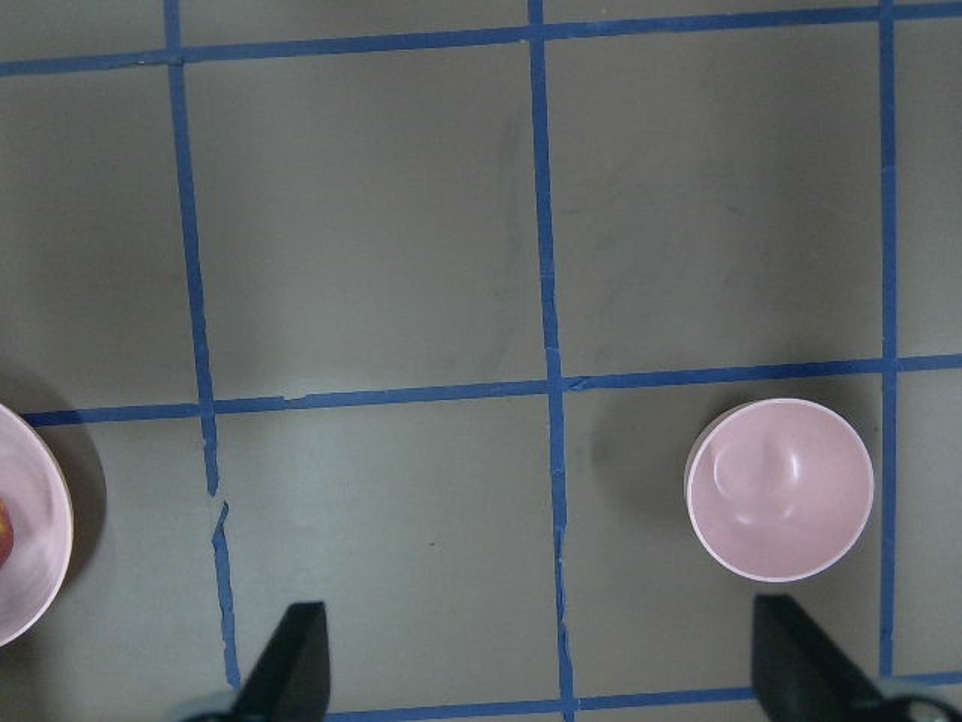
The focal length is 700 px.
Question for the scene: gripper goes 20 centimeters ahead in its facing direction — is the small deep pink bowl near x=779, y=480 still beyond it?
yes
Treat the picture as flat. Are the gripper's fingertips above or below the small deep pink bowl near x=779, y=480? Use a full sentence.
The gripper's fingertips appear below the small deep pink bowl near x=779, y=480 in the picture.
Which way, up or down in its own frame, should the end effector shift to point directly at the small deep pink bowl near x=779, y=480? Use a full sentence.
In the end effector's frame, the vertical direction toward the small deep pink bowl near x=779, y=480 is down.
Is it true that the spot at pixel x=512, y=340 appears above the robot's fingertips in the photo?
Yes.
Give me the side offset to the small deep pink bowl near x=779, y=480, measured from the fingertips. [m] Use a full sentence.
Seen from the wrist camera, the small deep pink bowl near x=779, y=480 is offset from the fingertips by 0.193 meters to the right.
